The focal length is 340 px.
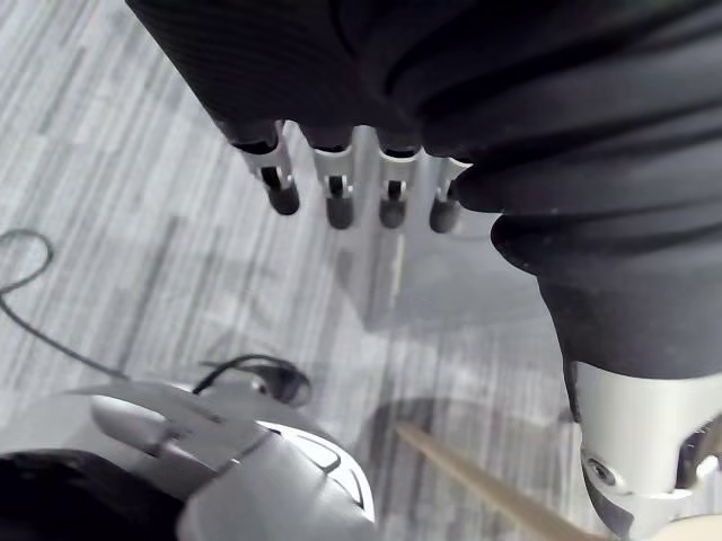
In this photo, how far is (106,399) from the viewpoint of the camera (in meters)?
0.135

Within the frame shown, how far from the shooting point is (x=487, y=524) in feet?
1.980

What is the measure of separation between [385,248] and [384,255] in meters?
0.014

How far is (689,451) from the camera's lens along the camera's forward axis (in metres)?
0.070

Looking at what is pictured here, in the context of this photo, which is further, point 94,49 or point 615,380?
point 94,49

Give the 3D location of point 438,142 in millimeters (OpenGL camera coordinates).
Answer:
(12, 25, -61)

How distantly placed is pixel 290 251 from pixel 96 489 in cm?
53.4

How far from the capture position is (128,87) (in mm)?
614

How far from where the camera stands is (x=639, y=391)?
6.6cm

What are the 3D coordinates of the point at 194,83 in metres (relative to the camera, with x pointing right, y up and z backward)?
(-0.044, 0.050, -0.086)

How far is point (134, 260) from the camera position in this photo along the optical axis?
55.7 centimetres

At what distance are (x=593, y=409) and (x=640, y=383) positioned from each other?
0.59 inches

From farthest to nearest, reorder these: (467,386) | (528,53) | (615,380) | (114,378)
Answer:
(467,386) → (114,378) → (615,380) → (528,53)

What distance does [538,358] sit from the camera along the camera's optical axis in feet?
2.298

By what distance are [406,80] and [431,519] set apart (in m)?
0.693

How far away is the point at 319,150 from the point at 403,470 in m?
0.595

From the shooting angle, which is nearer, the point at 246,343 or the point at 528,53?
the point at 528,53

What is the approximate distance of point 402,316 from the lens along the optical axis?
2.092 ft

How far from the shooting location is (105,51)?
0.618 meters

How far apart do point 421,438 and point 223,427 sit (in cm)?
43.3

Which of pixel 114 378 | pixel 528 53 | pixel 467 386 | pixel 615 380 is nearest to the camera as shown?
pixel 528 53

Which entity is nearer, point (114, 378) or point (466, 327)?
point (114, 378)

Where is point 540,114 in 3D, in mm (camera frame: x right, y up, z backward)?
(23, 23, -47)
